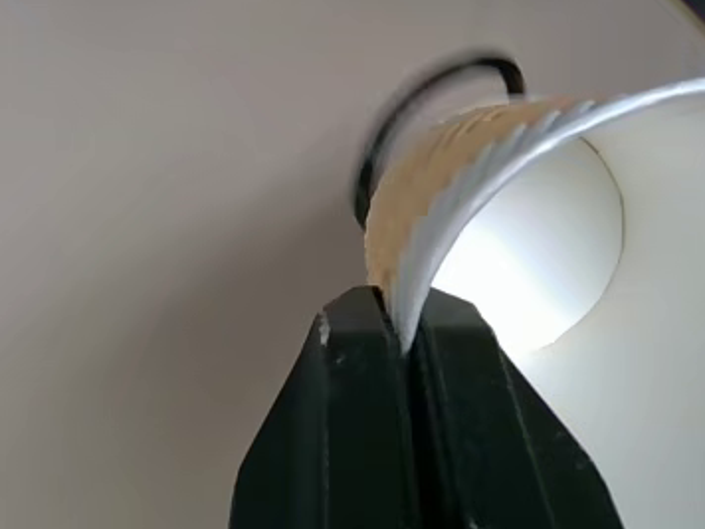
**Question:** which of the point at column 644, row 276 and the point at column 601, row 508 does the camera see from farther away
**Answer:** The point at column 644, row 276

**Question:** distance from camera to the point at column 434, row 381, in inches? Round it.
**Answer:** Around 3 inches

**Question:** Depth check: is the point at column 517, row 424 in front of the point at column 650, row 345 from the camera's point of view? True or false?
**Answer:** True

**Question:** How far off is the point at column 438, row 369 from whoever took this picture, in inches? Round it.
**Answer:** Around 3 inches

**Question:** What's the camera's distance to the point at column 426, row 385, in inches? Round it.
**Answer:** Around 3 inches

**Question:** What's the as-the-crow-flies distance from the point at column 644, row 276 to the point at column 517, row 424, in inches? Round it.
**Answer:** Around 4 inches

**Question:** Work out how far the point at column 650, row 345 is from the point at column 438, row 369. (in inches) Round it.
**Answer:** Around 4 inches

